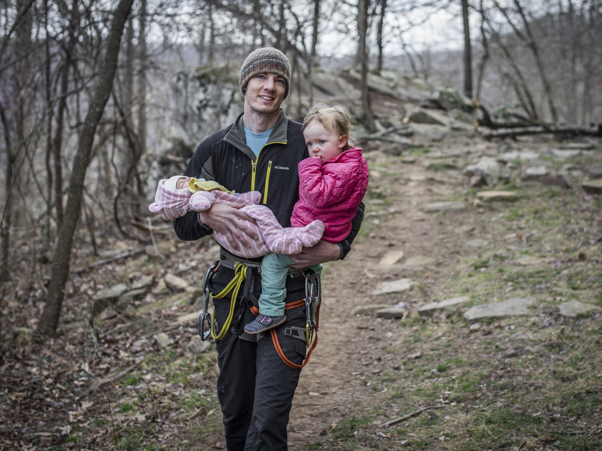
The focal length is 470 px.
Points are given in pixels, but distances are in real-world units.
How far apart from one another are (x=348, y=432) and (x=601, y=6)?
1356 cm

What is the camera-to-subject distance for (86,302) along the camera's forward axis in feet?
22.8

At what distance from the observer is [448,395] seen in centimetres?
362

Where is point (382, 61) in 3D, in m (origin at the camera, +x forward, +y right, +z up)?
(18.54, 3.21, 6.50)

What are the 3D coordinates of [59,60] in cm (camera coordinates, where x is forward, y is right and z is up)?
(850, -431, 295)

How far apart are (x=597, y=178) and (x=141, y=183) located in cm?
929

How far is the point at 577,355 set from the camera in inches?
145

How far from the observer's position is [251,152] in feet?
8.19

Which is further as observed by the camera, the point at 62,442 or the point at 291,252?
the point at 62,442

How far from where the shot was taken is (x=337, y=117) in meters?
2.39

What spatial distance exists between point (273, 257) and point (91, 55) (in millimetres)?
6484

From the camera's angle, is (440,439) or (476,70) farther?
(476,70)

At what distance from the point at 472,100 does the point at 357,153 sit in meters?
16.0

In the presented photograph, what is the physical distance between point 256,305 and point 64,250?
4.27m

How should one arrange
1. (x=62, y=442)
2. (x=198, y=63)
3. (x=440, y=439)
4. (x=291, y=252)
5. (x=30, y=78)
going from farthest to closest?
(x=198, y=63) > (x=30, y=78) > (x=62, y=442) > (x=440, y=439) > (x=291, y=252)

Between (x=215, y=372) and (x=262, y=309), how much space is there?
2367mm

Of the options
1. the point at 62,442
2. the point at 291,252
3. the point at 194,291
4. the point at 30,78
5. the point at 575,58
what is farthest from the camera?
the point at 575,58

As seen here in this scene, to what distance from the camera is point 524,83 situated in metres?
15.5

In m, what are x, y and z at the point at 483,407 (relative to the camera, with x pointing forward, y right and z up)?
(3.33, 1.31, -1.31)

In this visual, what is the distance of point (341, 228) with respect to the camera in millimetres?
2437

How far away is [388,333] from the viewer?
16.2 ft

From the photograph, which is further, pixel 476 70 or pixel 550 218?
pixel 476 70

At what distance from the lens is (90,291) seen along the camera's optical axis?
24.5 feet
